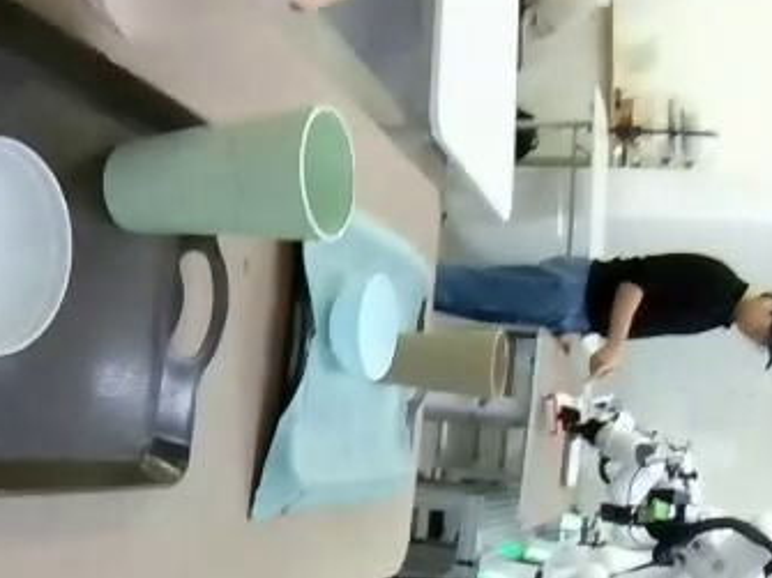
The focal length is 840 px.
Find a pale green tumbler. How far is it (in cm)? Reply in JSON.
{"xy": [268, 176], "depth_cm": 50.0}
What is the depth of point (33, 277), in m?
0.480
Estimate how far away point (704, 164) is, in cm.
325.3
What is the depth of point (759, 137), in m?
3.135
